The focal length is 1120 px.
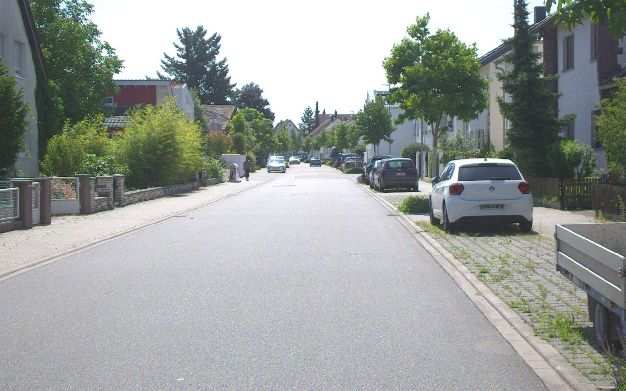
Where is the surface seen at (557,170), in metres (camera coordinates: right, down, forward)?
(7.43, -0.62, 33.63)

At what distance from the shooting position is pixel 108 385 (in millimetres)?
7570

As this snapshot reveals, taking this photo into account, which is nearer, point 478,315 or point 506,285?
point 478,315

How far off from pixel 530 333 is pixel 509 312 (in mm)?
1210

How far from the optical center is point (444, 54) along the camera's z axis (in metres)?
30.8

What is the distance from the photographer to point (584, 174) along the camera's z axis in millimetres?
32024

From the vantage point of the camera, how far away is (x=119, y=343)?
9207 millimetres

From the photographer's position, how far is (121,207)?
107ft

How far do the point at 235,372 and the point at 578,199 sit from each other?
22799 millimetres

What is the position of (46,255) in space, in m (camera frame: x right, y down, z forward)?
(-4.15, 1.00, 17.49)

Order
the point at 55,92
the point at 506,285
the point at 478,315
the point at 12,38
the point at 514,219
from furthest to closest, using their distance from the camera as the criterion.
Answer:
1. the point at 55,92
2. the point at 12,38
3. the point at 514,219
4. the point at 506,285
5. the point at 478,315

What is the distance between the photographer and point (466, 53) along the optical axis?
30021mm

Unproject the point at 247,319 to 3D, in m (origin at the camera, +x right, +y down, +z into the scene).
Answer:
(-0.60, 1.21, 10.59)

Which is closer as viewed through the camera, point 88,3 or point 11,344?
point 11,344

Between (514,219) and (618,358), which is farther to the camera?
(514,219)

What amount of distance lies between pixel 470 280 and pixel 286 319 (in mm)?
4056

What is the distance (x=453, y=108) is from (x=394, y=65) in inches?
82.4

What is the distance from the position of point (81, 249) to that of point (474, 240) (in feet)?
22.4

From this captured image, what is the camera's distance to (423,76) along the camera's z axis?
3067 centimetres

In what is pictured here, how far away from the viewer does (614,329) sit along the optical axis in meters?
8.60

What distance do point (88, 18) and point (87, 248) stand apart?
3451cm

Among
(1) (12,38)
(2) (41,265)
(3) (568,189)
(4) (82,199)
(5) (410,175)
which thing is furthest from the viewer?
(5) (410,175)

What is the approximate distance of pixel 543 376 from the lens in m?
8.12
